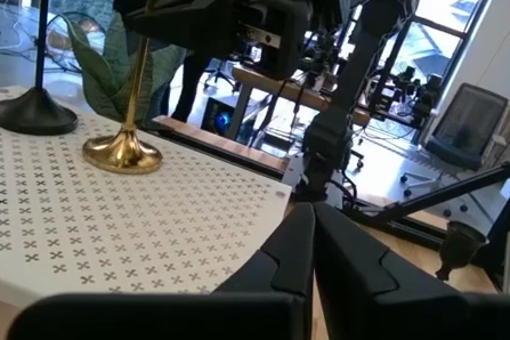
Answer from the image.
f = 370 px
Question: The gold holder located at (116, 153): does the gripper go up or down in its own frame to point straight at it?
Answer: Down.

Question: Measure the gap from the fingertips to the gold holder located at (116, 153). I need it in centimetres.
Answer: 25.8 cm.

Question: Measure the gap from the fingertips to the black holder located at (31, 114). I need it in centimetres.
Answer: 31.5 cm.

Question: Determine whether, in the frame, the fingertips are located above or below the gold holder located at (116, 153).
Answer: Below.

